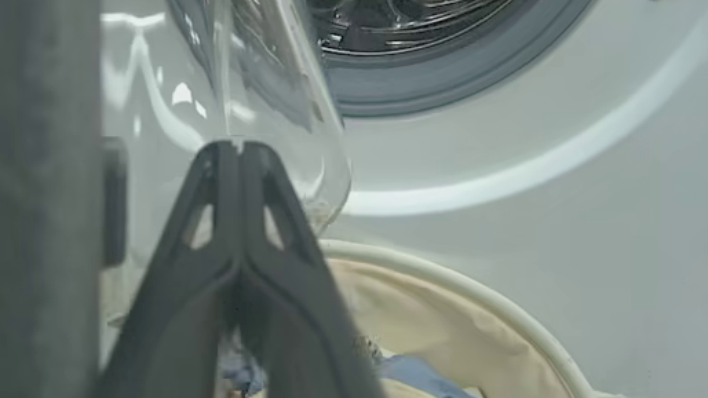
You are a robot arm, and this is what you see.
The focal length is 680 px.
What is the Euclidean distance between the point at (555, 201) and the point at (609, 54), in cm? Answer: Estimated: 11.6cm.
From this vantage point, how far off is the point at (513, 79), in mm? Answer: Its depth is about 490mm.
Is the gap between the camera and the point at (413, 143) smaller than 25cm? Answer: no
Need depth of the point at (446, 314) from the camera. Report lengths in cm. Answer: 58.3cm.
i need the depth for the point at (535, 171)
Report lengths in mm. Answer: The depth is 522mm.
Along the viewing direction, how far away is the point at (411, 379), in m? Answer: It's roughly 0.468m from the lens.
